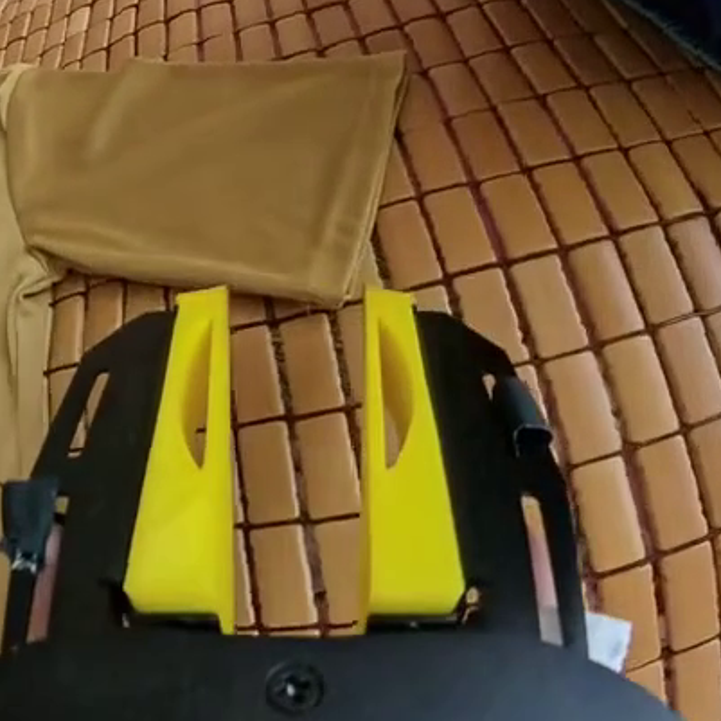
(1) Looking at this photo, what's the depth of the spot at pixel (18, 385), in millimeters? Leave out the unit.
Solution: 200
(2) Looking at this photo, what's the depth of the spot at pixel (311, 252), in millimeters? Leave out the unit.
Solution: 194
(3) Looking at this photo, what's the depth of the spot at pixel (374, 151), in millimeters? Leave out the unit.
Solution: 202
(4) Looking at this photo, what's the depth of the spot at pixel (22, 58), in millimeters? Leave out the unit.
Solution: 280
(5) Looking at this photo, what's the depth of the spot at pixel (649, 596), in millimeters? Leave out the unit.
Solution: 145
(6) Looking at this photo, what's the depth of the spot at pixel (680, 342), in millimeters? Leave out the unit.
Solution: 164
